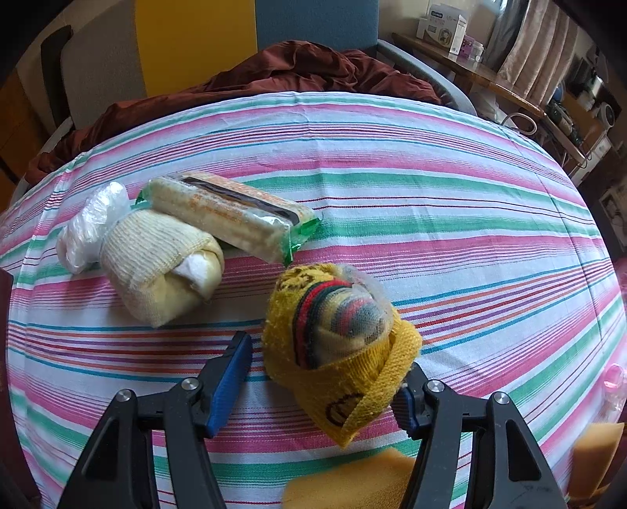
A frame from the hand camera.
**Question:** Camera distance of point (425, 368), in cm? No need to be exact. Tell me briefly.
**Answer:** Along the camera's viewing axis, point (425, 368) is 11 centimeters out.

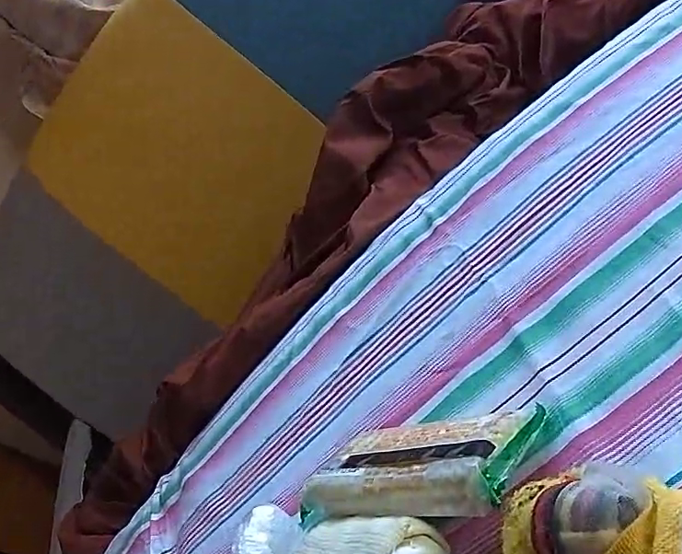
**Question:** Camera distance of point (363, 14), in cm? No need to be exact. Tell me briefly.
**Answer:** Along the camera's viewing axis, point (363, 14) is 78 centimeters out.

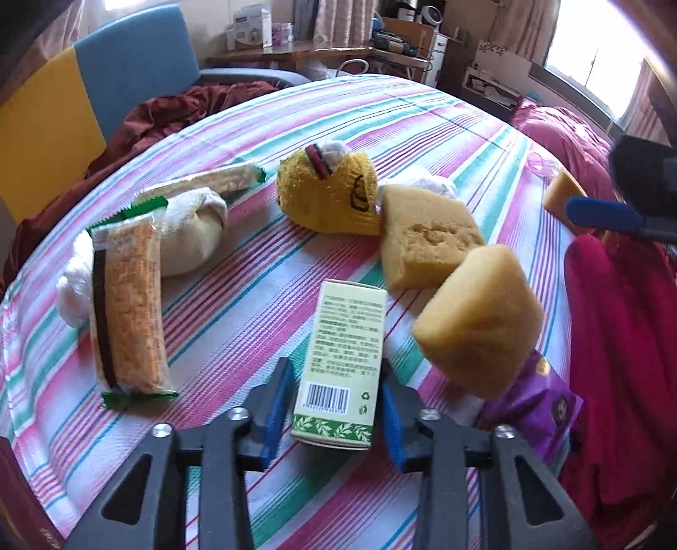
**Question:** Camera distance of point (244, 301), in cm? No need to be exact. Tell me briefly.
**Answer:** Along the camera's viewing axis, point (244, 301) is 15 centimeters out.

